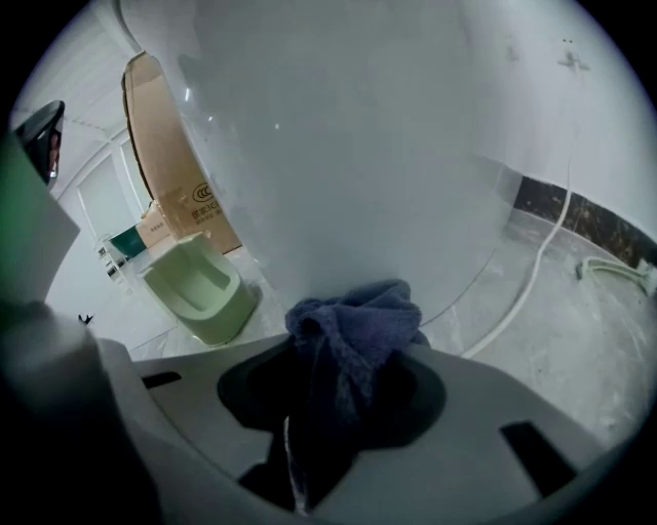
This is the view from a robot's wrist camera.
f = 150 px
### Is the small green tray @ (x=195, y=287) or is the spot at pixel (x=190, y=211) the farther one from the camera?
The spot at pixel (x=190, y=211).

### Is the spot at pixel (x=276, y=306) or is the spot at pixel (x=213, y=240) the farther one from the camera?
The spot at pixel (x=213, y=240).

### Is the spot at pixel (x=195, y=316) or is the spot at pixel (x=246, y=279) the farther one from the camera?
The spot at pixel (x=246, y=279).

